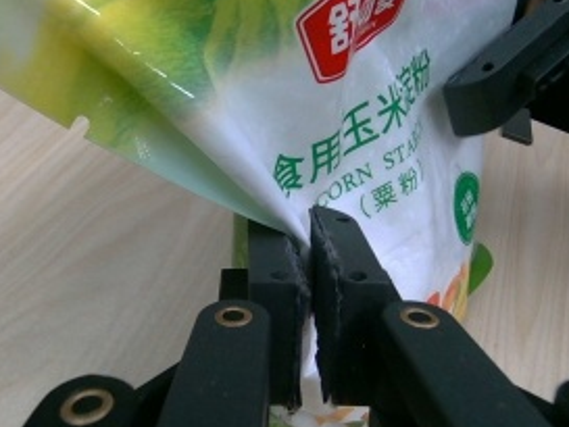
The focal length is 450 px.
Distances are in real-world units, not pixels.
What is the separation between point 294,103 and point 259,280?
0.035 m

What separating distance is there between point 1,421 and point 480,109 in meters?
0.179

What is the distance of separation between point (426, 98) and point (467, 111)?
1.2cm

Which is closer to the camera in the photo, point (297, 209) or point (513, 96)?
point (297, 209)

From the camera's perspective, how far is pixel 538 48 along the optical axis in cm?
12.6

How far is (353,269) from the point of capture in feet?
0.258

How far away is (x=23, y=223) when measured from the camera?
0.195 metres

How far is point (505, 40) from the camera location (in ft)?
0.427

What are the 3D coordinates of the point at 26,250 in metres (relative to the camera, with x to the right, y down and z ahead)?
(-0.111, 0.016, 0.187)

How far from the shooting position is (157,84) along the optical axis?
72 millimetres

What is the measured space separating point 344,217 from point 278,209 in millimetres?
16

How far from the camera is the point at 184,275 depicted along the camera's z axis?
195 millimetres

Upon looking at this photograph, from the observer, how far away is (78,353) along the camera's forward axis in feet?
0.537

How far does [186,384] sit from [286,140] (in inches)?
2.05

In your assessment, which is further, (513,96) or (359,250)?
(513,96)

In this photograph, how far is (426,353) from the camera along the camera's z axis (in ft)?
0.203

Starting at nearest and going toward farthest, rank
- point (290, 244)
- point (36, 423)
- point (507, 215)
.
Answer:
point (36, 423), point (290, 244), point (507, 215)

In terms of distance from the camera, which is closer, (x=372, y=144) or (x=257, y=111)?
(x=257, y=111)

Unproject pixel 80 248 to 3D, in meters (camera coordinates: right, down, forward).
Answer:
(-0.089, 0.016, 0.193)

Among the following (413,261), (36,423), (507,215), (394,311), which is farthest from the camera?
(507,215)

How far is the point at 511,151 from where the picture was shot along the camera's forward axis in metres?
0.307

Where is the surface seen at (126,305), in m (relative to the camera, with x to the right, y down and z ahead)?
(-0.065, 0.037, 0.180)

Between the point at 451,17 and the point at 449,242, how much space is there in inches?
2.57
